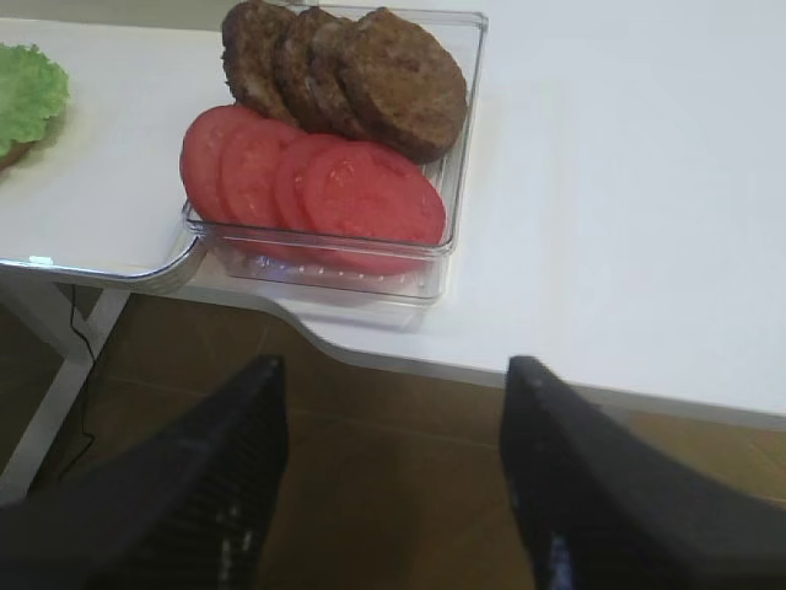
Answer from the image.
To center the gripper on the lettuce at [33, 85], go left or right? left
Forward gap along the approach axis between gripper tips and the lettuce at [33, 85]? 305 millimetres
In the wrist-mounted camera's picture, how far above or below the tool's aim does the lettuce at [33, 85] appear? up 39 millimetres
